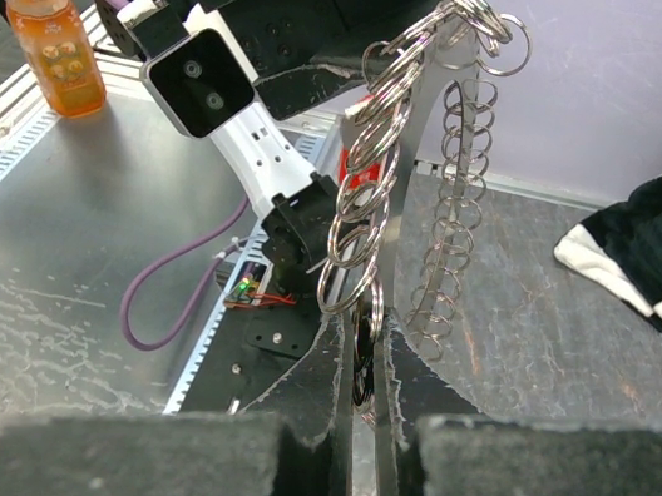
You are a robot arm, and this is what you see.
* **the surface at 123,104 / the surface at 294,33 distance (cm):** 67.7
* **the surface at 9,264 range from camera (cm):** 64.5
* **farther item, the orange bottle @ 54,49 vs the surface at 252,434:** orange bottle @ 54,49
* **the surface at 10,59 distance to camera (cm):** 221.9
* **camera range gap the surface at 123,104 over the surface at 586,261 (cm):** 18.3
